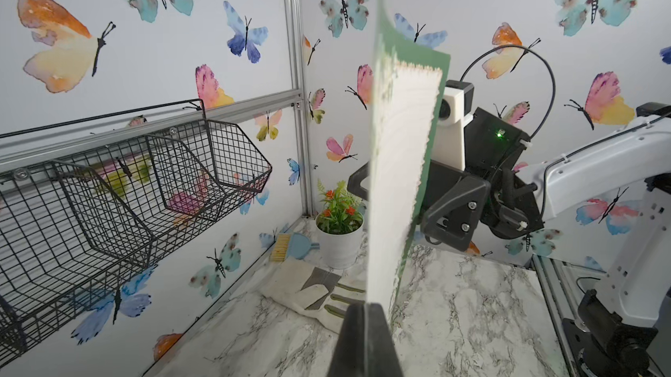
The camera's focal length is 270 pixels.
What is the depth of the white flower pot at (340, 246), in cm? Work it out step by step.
Real size ≈ 10.4 cm
Edges: (320, 247), (359, 246)
Size in pixels = √((359 − 320)² + (247 − 246)²) = 39 px
Distance = focal length × real size ÷ size in pixels = 270 × 10.4 ÷ 39 = 72.0 cm
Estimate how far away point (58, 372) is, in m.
0.383
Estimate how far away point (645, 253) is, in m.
0.377
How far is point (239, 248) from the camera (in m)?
0.706
